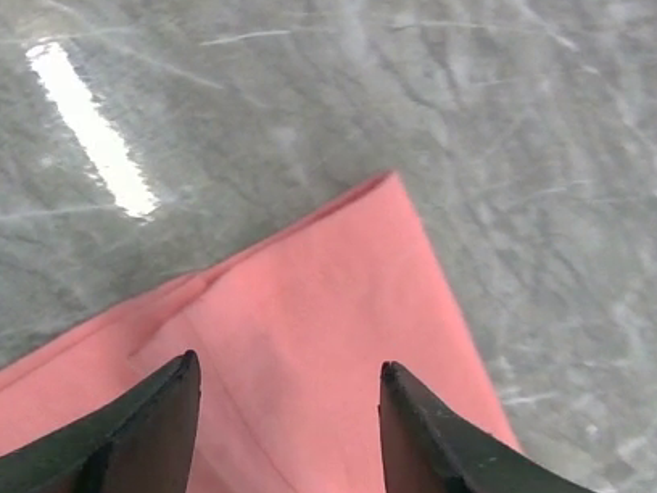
Prompt: Where along the depth axis is pixel (24, 479), counting from the camera, in cm?
Response: It's roughly 7.3 cm from the lens.

Prompt: Next: pixel (619, 34) or pixel (345, 181), which is closer to the camera?
Response: It looks like pixel (345, 181) is nearer.

Prompt: i need the depth for pixel (329, 334)
I need it in cm.
Response: Somewhere near 23.7 cm.

